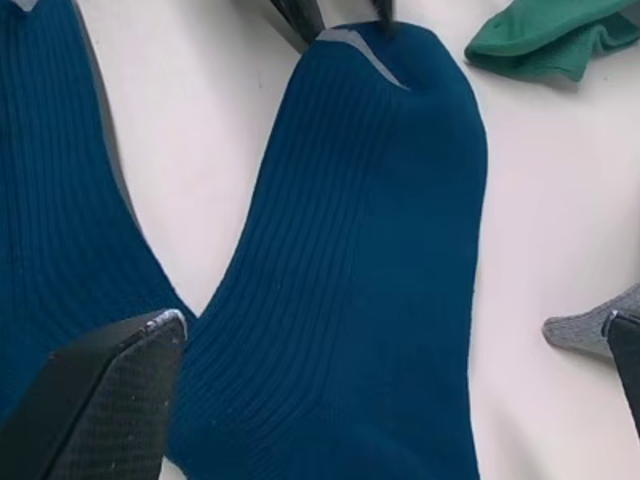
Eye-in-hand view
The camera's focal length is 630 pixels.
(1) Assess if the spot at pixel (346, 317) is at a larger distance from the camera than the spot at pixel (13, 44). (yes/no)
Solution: no
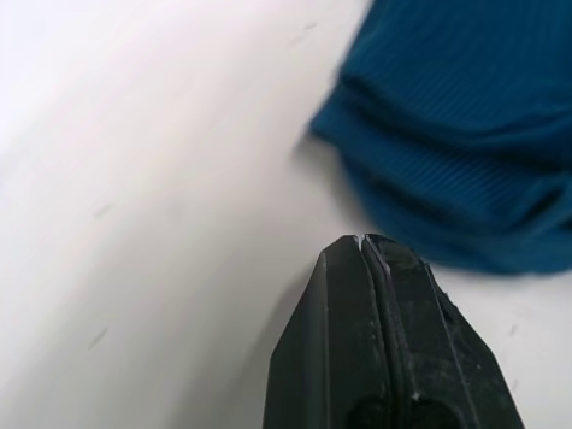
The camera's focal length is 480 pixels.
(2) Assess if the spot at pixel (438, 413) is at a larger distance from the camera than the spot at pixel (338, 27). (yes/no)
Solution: no
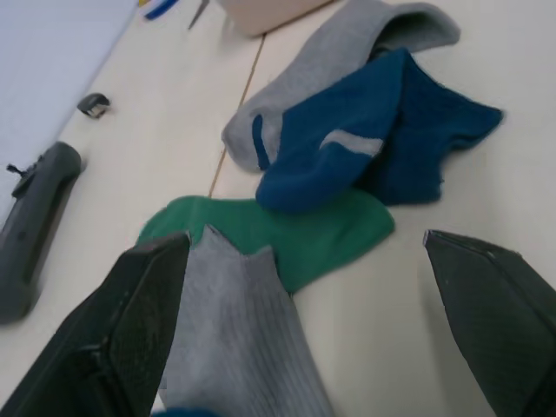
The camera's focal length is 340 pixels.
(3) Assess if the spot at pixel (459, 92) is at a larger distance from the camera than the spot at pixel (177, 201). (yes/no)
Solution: no
